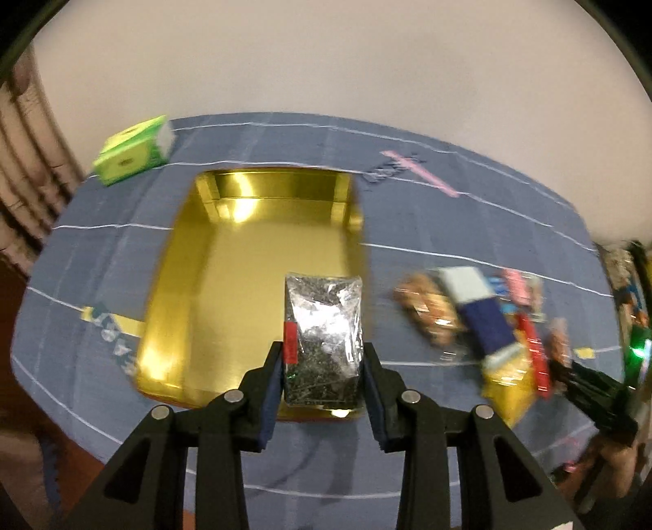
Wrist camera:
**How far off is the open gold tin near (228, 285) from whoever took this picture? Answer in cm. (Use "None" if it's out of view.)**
~23.5 cm

